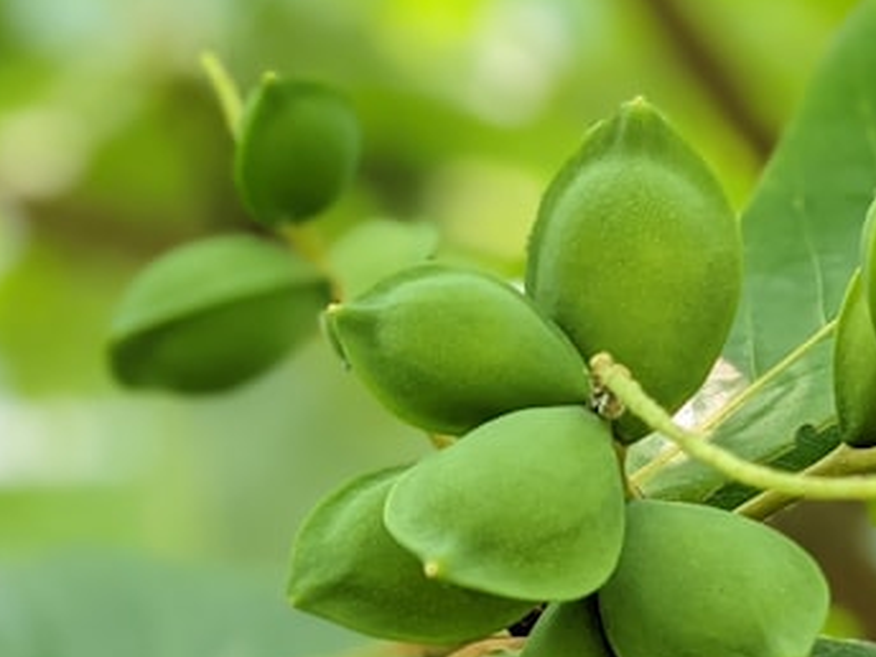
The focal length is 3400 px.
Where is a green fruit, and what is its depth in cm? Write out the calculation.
Pixel: (640, 253)
Opposite edges: (609, 118), (673, 406)
Span in pixels = √((673 − 609)² + (406 − 118)²) = 295 px
Physical span ≈ 3.9 cm
Depth = focal length × physical span ÷ span in pixels = 3400 × 3.9 ÷ 295 = 44.9 cm
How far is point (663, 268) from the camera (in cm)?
44.9
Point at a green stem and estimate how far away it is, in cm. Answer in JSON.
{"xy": [803, 480], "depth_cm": 43.6}
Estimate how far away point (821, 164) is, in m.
0.540
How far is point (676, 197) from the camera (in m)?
0.450
